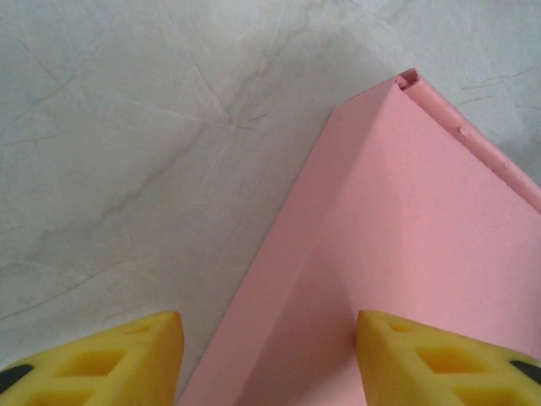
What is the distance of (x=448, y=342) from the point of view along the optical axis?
70 mm

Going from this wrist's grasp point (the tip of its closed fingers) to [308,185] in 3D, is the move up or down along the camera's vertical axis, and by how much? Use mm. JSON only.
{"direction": "up", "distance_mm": 42}

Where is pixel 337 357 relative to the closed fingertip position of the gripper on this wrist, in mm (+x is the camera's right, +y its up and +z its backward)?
(20, -8, -1)

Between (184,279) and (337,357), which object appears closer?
(337,357)

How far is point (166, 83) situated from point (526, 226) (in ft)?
0.460

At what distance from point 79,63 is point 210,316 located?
0.094 m

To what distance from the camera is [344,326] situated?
0.309 ft

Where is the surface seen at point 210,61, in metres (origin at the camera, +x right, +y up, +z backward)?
(-0.019, 0.050, -0.116)

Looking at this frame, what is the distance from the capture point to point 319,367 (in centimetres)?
9.1

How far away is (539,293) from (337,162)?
0.327 ft

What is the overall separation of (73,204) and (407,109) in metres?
0.107

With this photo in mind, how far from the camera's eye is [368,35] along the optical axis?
0.456 feet

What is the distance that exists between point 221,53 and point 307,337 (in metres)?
0.097

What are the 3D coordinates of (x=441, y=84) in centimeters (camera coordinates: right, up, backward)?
(8.3, 5.6, -15.5)

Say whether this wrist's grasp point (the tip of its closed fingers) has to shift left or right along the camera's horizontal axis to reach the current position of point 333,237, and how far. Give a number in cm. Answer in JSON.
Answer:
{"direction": "right", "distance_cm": 1.8}

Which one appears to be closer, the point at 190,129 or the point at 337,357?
the point at 337,357

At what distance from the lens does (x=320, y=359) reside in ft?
0.300

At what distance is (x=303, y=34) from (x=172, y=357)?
120mm

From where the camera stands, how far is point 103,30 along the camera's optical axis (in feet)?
0.339

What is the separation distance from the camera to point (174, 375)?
0.086m

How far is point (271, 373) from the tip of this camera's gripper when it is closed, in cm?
1.1

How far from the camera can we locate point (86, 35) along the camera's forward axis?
10.2cm

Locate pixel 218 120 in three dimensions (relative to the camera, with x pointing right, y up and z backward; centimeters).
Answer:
(-1.7, 3.0, -11.8)

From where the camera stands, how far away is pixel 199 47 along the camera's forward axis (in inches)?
4.50
